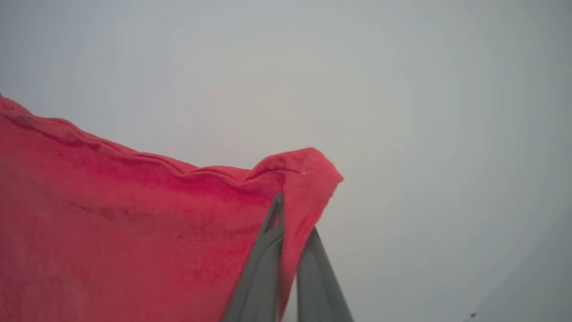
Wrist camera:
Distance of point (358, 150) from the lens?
15.1 inches

